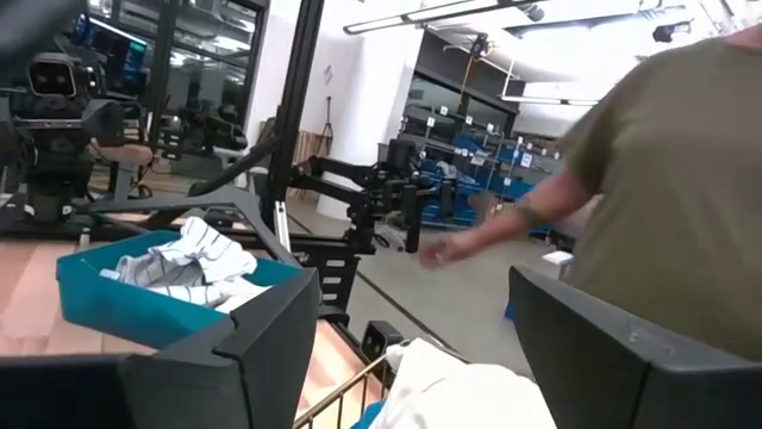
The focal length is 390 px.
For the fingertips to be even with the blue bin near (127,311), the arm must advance 25.8cm.
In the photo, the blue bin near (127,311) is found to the left of the gripper.
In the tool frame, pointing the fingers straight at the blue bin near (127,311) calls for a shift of 28.9cm left and 18.1cm down.
